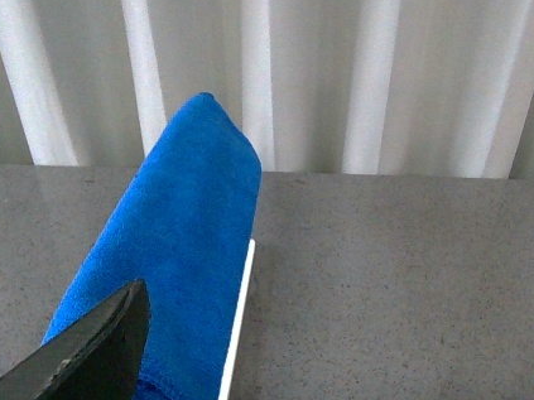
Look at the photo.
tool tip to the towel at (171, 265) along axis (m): 0.170
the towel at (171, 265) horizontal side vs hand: left
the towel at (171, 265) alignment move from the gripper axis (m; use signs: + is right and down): [-0.090, 0.123]
